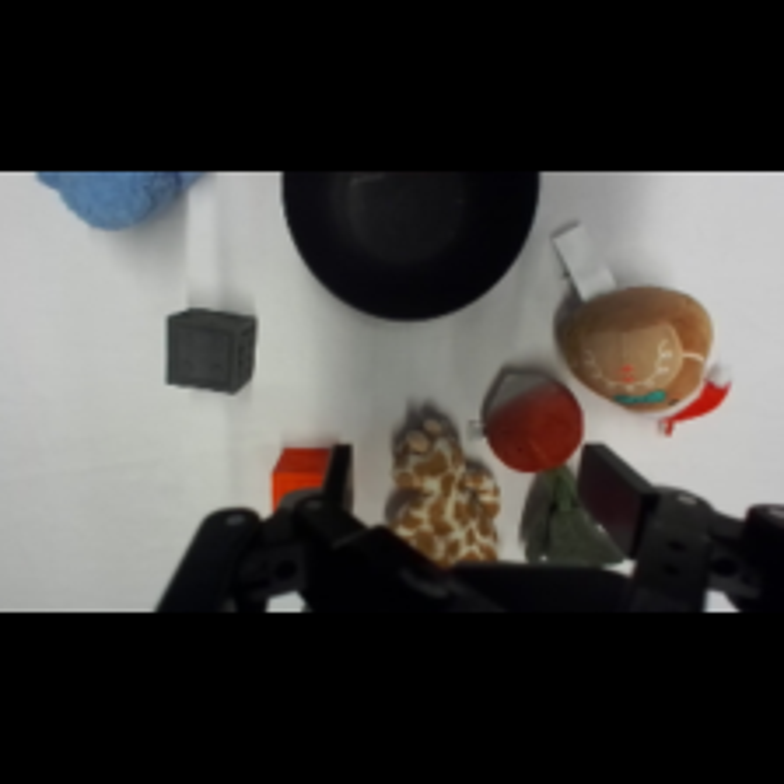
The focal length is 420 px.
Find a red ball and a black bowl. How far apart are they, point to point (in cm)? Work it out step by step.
Red ball: at (530, 418), depth ≈ 33.2 cm
Black bowl: at (411, 236), depth ≈ 35.5 cm
Gap across the image ≈ 17.8 cm
Depth gap = 35.5 − 33.2 = 2.3 cm
Total distance = √(gap across the image² + depth gap²) = √(17.8² + 2.3²) = 17.9 cm
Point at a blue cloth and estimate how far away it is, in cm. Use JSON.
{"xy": [110, 194], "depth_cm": 27.5}
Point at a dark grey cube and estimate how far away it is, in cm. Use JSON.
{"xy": [211, 348], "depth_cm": 33.1}
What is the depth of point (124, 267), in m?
0.360
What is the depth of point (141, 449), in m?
0.408
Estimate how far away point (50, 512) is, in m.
0.426
